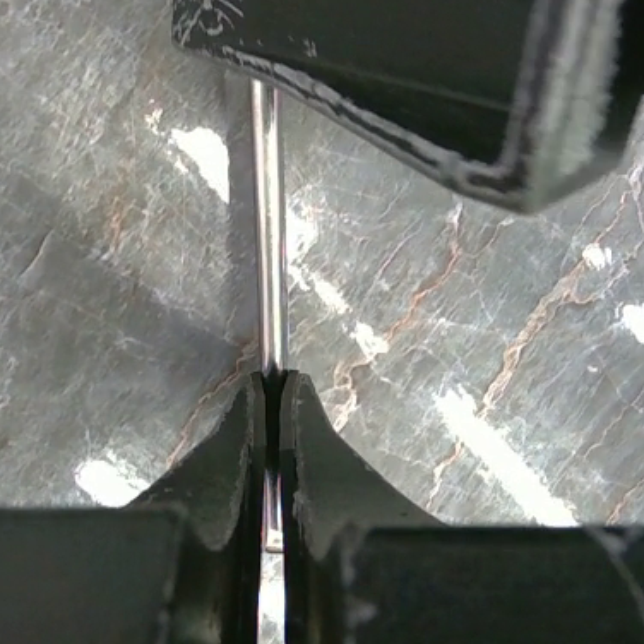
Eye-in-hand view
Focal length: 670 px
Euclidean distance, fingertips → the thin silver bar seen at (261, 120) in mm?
58 millimetres
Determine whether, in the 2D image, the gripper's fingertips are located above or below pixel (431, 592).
above
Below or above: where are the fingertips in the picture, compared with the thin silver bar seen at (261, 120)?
below
